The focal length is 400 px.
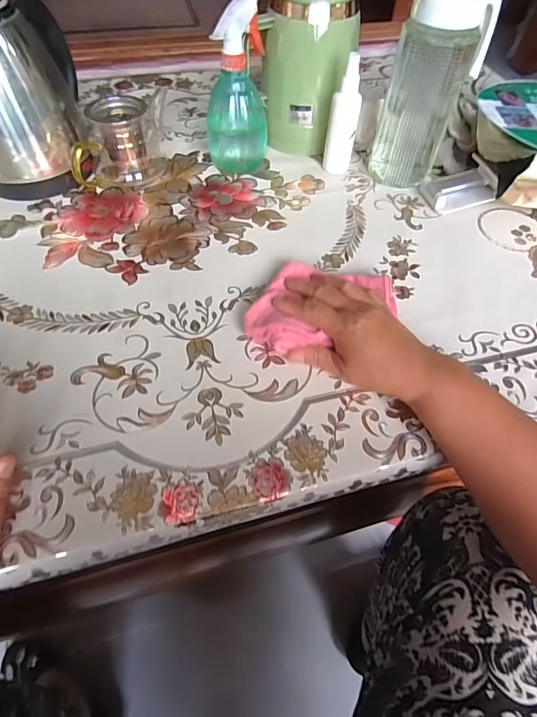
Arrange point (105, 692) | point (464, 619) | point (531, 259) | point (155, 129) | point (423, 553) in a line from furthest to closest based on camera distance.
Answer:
point (105, 692) > point (155, 129) > point (531, 259) > point (423, 553) > point (464, 619)

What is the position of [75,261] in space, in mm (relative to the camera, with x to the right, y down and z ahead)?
(-222, -112, 450)

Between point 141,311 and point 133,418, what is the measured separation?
4.79 inches

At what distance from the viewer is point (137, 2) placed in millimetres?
1482

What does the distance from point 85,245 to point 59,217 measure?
0.216ft

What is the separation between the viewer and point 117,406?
355 millimetres

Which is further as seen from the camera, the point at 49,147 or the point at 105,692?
the point at 105,692

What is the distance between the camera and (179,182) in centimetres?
53.6

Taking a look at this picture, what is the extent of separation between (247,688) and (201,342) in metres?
0.615

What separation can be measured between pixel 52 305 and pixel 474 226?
0.513 m

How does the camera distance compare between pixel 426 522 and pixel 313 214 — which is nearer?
pixel 426 522

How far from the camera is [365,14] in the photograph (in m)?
1.440

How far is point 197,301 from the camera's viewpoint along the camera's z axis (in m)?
0.425

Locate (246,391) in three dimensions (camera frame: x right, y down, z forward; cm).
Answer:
(-2.1, 3.0, 36.8)

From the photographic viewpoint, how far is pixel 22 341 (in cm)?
38.8

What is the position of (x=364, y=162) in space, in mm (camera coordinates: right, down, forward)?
(141, -288, 576)

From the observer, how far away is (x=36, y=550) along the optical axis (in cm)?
29.0

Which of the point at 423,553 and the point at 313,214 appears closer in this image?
the point at 423,553

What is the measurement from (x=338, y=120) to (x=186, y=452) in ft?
1.480

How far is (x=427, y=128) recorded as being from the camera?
50.2 centimetres

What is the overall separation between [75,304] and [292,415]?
25.7cm

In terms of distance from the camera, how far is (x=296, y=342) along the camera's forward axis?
37.4 cm

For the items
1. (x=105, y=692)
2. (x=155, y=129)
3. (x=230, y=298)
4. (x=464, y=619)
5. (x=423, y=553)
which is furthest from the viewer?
(x=105, y=692)
